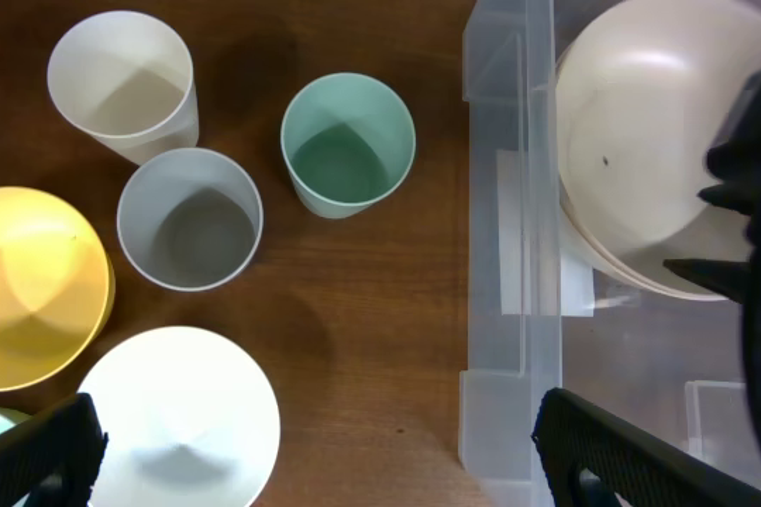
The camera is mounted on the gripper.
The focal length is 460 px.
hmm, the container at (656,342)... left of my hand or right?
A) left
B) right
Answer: B) right
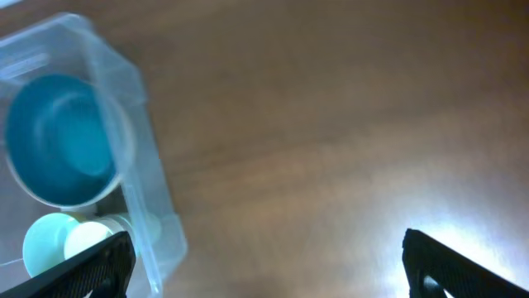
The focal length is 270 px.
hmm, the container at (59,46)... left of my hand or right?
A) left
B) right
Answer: A) left
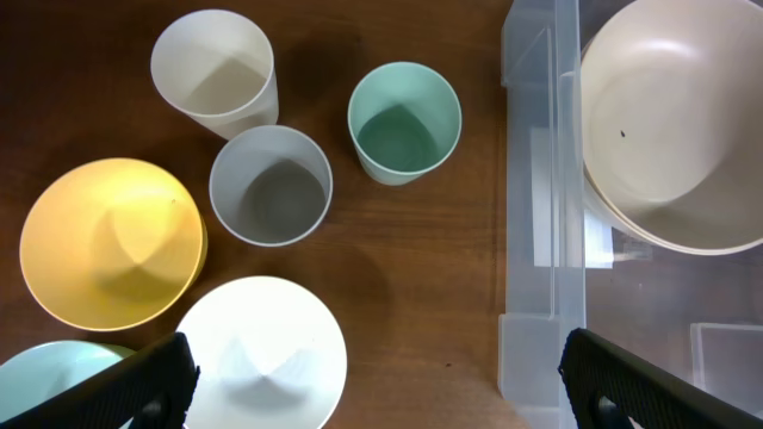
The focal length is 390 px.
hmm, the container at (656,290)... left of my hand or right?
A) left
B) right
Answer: B) right
